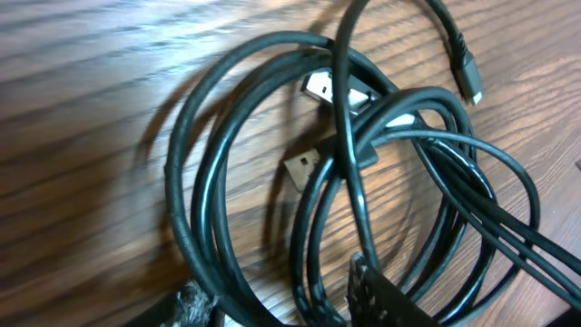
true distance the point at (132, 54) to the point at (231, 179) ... 4 centimeters
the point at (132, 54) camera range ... 8 centimeters
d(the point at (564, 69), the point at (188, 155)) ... 32 centimeters
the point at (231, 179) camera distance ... 9 centimeters
